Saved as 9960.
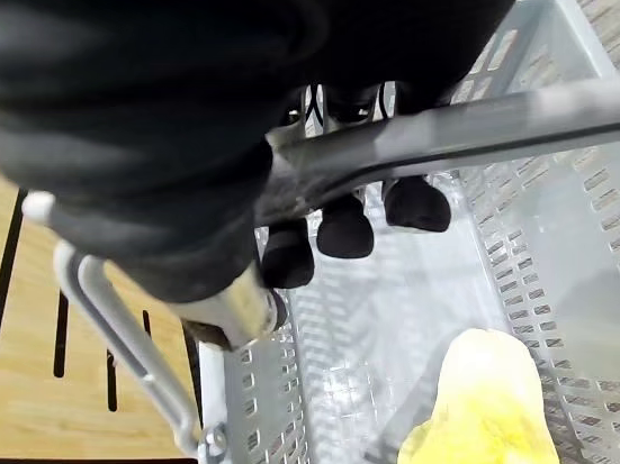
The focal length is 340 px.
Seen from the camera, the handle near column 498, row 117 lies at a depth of 8cm.
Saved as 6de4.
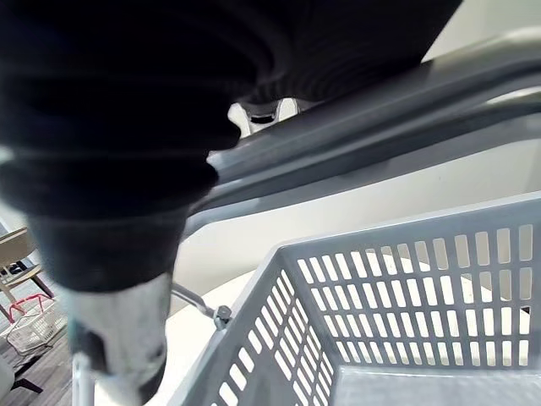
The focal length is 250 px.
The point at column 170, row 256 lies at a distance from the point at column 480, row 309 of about 28cm.
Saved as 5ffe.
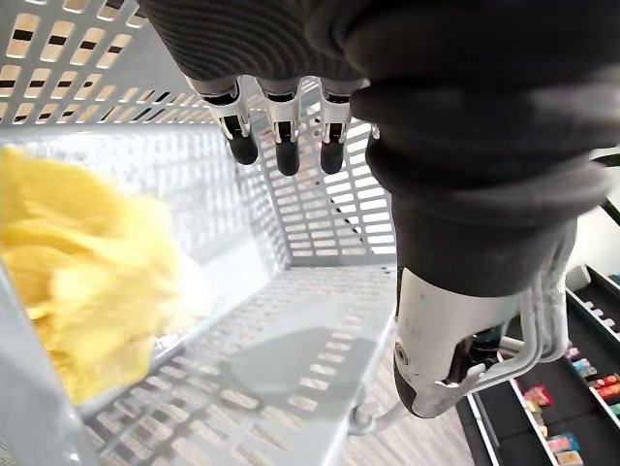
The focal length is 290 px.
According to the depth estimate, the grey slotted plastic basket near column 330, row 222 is 37cm from the camera.
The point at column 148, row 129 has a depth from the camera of 27cm.
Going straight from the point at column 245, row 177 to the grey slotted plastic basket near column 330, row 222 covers 12cm.
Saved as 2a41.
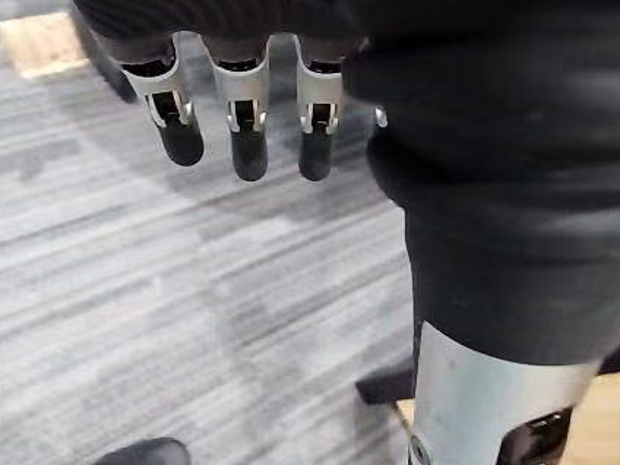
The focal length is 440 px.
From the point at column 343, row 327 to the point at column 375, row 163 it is 59cm.
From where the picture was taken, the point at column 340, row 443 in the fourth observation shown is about 59cm away.
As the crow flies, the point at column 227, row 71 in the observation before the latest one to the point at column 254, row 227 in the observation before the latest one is 30cm.
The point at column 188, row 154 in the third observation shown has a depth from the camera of 31cm.
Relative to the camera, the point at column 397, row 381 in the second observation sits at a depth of 27cm.
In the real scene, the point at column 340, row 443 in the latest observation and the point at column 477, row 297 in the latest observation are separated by 57cm, point to point.
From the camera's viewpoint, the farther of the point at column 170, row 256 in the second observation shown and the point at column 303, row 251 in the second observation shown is the point at column 303, row 251 in the second observation shown.
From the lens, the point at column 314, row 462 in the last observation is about 57cm away.
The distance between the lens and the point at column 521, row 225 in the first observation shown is 29cm.
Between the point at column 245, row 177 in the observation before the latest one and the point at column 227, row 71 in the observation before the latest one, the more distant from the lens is the point at column 245, row 177 in the observation before the latest one.
